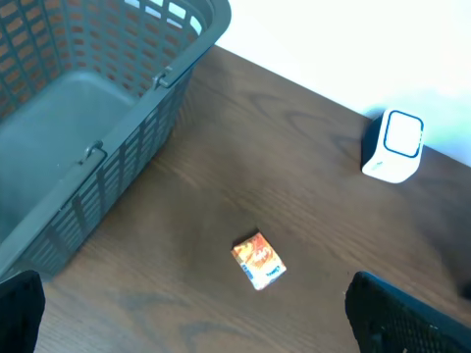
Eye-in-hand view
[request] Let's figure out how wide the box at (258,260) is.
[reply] From the image, the width of the box at (258,260) is estimated at 5.7cm.
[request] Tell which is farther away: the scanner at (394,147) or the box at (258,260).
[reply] Of the scanner at (394,147) and the box at (258,260), the one farther from the camera is the scanner.
